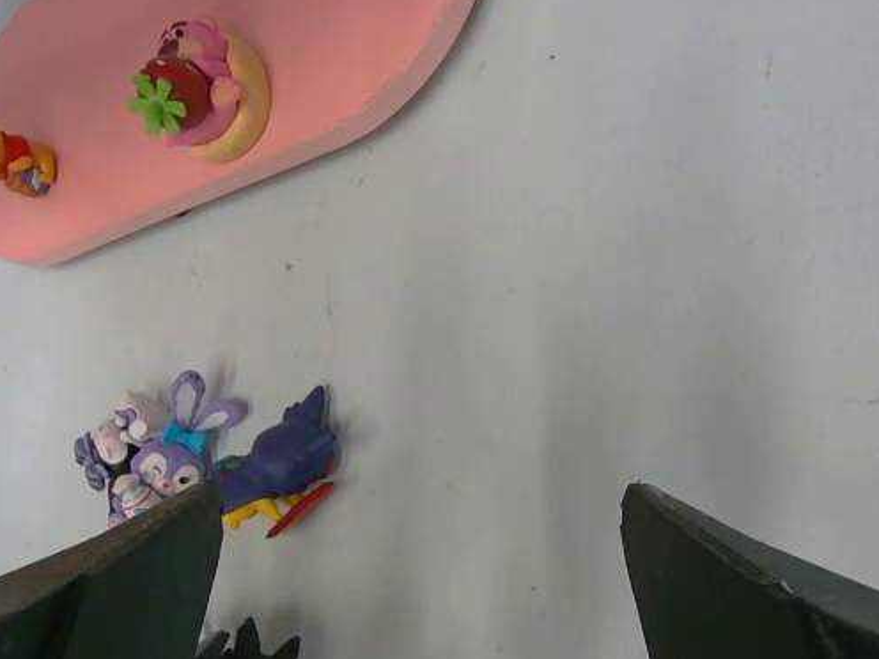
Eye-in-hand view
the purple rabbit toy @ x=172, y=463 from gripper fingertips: 0.237 meters
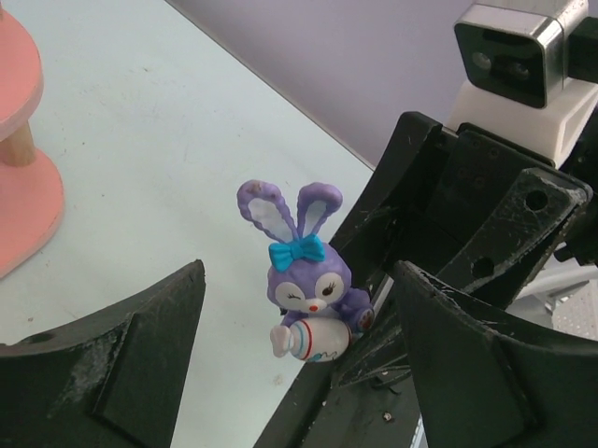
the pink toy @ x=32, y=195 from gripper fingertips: 0.366 meters
